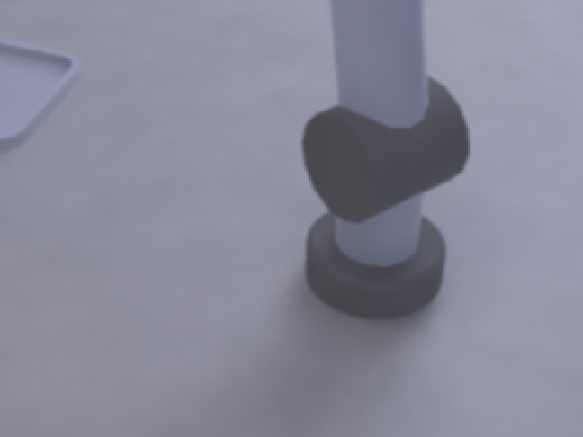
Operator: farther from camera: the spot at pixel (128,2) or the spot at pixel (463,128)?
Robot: spot at pixel (128,2)
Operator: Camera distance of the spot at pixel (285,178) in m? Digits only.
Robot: 0.991
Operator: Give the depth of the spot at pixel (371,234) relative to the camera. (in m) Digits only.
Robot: 0.836
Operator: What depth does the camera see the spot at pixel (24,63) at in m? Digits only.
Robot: 1.111
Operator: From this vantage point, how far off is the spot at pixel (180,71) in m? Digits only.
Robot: 1.116
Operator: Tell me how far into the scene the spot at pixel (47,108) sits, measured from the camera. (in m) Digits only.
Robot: 1.047
